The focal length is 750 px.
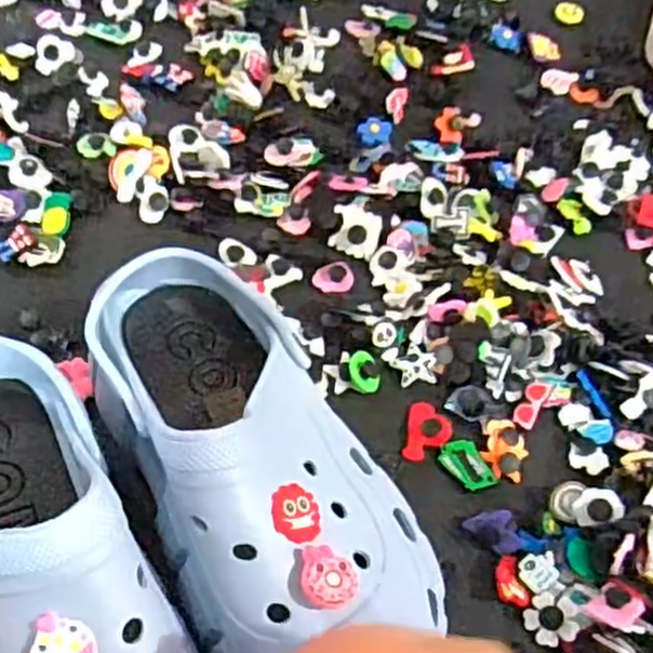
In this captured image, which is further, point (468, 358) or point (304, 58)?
point (304, 58)

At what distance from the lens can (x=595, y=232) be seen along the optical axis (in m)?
0.553

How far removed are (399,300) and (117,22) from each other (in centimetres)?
33.0

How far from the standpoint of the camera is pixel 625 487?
15.89 inches

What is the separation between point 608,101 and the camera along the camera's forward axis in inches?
25.27

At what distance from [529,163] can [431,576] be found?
35.8cm

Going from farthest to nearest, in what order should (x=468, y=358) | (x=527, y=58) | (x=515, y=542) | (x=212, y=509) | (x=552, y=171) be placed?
(x=527, y=58) → (x=552, y=171) → (x=468, y=358) → (x=515, y=542) → (x=212, y=509)

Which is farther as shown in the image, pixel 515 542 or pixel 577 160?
pixel 577 160

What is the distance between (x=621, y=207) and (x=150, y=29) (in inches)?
14.53

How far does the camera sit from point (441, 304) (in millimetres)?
464

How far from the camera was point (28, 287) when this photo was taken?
1.497 feet

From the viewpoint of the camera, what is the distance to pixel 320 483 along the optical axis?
0.317 metres

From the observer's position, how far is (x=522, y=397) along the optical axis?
45.1 cm

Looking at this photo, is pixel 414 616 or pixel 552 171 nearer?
pixel 414 616

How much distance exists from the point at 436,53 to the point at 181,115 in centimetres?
21.1

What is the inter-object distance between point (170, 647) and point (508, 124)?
0.471m

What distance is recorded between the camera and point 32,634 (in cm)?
23.9

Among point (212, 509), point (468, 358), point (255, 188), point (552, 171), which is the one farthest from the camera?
point (552, 171)

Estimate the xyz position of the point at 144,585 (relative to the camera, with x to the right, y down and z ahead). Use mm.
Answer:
(-68, 97, 263)

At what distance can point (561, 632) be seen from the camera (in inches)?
14.07

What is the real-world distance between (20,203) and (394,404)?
0.271 metres

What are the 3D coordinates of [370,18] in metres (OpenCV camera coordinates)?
(0.029, -0.232, 0.666)

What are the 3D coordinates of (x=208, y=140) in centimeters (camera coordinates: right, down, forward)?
(-8.4, -12.1, 54.8)
